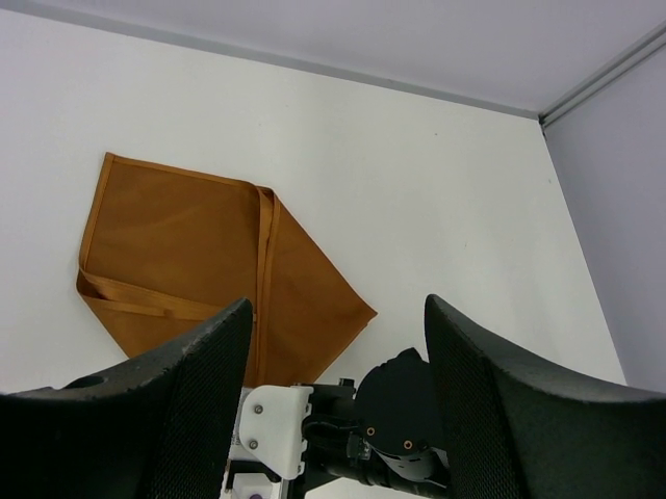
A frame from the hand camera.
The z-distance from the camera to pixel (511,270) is 0.663m.
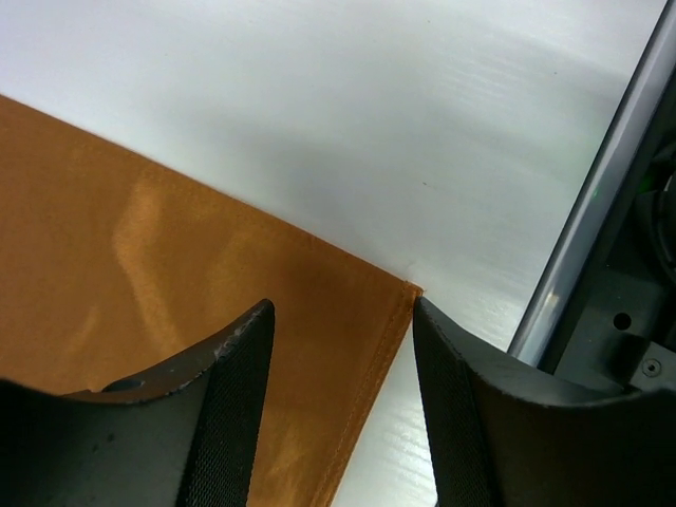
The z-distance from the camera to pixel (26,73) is 0.167m.
